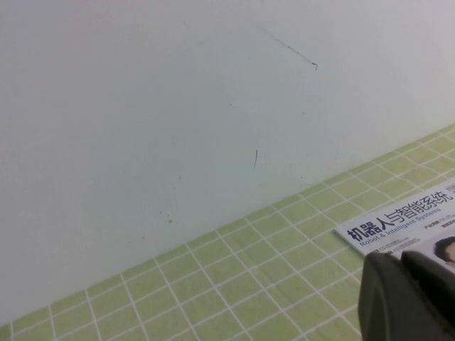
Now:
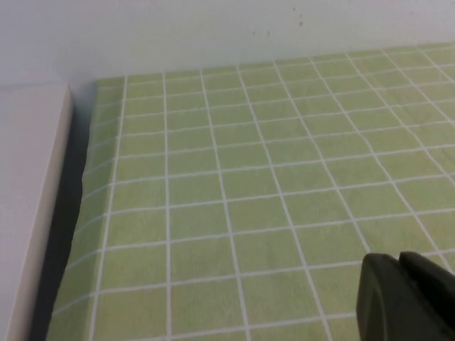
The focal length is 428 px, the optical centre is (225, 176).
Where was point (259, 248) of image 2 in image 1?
out of view
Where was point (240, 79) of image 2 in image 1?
[127, 291]
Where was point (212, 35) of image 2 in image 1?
[90, 258]
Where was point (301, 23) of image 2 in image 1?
[169, 222]
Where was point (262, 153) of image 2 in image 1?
out of view
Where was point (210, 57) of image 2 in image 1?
[93, 276]
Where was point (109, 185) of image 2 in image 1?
out of view
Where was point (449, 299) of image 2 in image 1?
on the gripper
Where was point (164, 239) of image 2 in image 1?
out of view
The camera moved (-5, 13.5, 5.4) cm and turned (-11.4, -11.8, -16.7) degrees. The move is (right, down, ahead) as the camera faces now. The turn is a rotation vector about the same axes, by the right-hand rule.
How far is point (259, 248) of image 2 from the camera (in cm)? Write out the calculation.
Match in image 1: out of view, so can't triangulate
Depth by eye ≈ 32.5 cm
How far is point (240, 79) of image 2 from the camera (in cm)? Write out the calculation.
Match in image 1: (127, 291)
Lens distortion: small
Corrected for the turn = (127, 291) rotated by (11.4, 11.8, 16.7) degrees = (202, 184)
Shift in y = 184 - 79 = 105 px
Pixels from centre = 184 - 176 = 8 px
Depth = (focal length * move down - pixels from centre * move ahead) / shift = (428 * 13.5 - 8 * 5.4) / 105 = (5778 - 43.2) / 105 = 5734.8 / 105 = 54.6 cm
